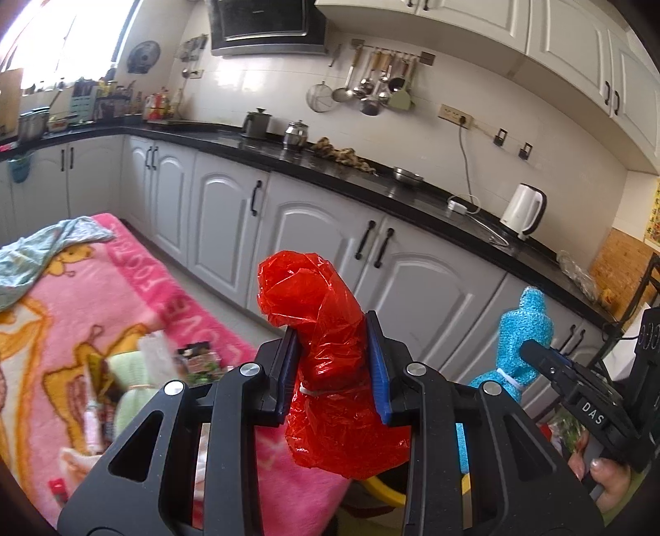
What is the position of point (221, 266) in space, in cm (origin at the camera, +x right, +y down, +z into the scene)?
(-46.6, 2.0, 102.3)

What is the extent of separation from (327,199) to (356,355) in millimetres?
674

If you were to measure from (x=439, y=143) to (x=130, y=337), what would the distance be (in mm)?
1269

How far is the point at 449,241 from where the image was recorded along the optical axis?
634 millimetres

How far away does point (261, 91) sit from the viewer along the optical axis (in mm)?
1235

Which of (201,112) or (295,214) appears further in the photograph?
(201,112)

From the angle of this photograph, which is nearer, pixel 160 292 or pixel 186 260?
pixel 160 292

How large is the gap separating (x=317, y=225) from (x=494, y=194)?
34.02 inches

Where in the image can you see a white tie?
[314,393]

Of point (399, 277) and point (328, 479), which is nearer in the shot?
point (328, 479)

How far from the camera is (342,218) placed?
734 millimetres

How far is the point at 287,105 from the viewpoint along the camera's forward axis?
3.984 ft

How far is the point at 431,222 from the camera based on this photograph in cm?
62.3

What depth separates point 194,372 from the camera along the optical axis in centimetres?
25.6

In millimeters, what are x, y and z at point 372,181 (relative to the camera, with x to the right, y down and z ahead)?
(140, -267, 805)

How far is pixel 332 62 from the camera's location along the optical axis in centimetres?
103.0

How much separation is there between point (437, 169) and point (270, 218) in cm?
78.9

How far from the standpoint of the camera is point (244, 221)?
0.883 metres

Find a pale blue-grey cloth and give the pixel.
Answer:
(41, 252)
